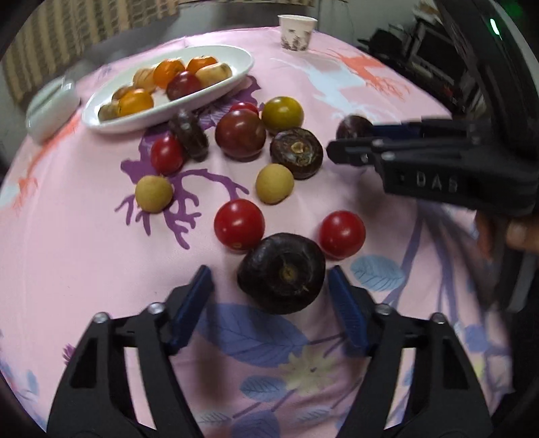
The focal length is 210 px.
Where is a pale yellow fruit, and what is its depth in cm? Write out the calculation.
Location: (274, 184)
Edges: (257, 194), (291, 172)
Span in the image = sqrt((291 - 257)^2 + (194 - 172)^2) = 40 px
Physical span ≈ 2.8 cm
Distance = focal length * physical span / span in the image = 210 * 2.8 / 40 = 14.7 cm
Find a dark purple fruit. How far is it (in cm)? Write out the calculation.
Location: (283, 273)
Edges: (256, 246), (314, 299)
Span in the image = sqrt((314 - 256)^2 + (299 - 246)^2) = 79 px
Physical span ≈ 4.2 cm
Distance = focal length * physical span / span in the image = 210 * 4.2 / 79 = 11.2 cm
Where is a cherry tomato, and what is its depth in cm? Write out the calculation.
Location: (238, 222)
Edges: (239, 198), (239, 250)
Span in the image = 250 - 198 = 52 px
Physical span ≈ 2.9 cm
Distance = focal length * physical span / span in the image = 210 * 2.9 / 52 = 11.7 cm
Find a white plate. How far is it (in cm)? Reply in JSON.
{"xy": [238, 58], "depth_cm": 24.8}
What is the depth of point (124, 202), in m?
0.140
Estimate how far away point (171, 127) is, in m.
0.140
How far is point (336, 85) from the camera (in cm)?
25.1
